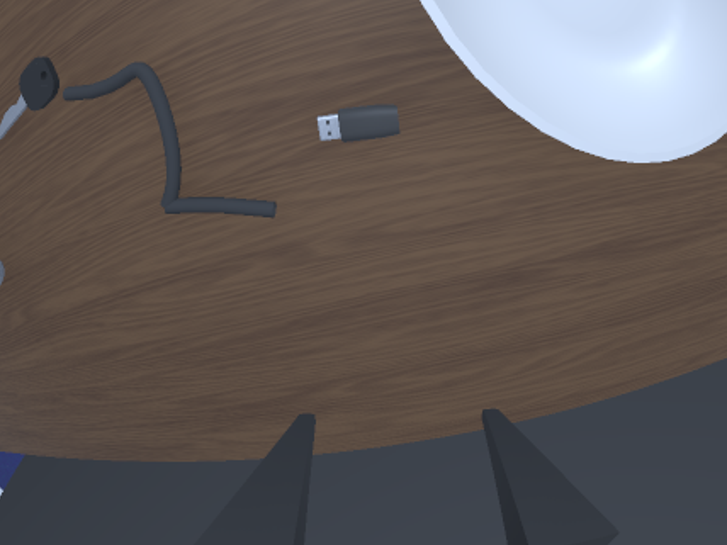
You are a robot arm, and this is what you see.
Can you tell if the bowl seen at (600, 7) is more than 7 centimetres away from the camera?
yes
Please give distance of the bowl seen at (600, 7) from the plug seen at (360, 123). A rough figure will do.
9 centimetres
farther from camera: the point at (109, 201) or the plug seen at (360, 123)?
the point at (109, 201)
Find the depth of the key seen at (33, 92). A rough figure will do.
11 centimetres
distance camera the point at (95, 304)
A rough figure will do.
17 centimetres
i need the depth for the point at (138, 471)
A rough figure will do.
42 centimetres
